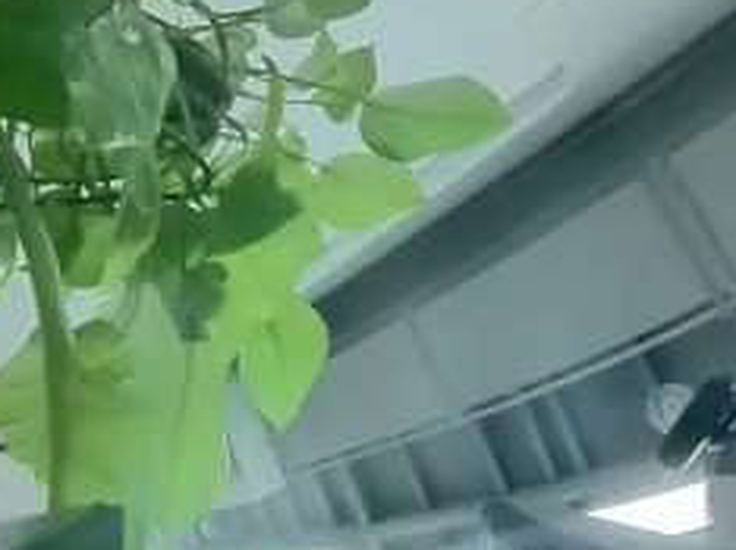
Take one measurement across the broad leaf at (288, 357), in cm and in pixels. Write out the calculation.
True size ≈ 10.9 cm
Edge pixels: (252, 394), (321, 325)
Size in the image = √((321 − 252)² + (394 − 325)²) = 98 px
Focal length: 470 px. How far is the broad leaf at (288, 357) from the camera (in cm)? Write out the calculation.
Depth = focal length × true size ÷ size in the image = 470 × 10.9 ÷ 98 = 52.3 cm
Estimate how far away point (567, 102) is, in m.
1.705
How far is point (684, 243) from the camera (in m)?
1.499
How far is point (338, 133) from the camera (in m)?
0.538
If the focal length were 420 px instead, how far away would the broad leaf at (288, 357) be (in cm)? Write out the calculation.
Depth = focal length × true size ÷ size in the image = 420 × 10.9 ÷ 98 = 46.7 cm
